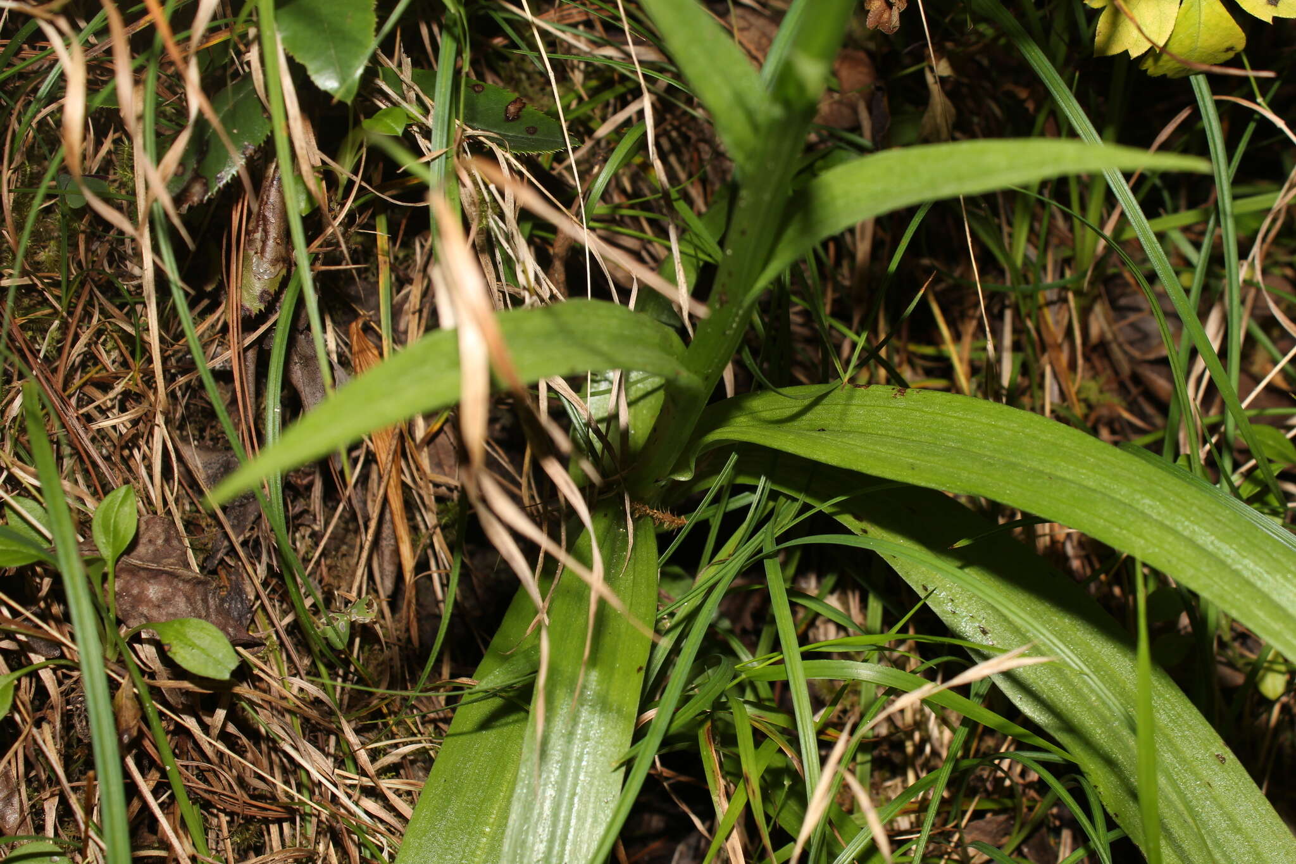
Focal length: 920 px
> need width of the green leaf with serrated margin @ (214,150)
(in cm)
About 1.5 cm.
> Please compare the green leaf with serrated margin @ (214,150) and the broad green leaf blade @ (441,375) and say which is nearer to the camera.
The broad green leaf blade.
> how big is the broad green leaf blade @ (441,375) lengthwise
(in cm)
About 7.9 cm.
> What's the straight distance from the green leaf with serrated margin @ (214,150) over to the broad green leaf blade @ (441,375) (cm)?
About 12.6 cm.
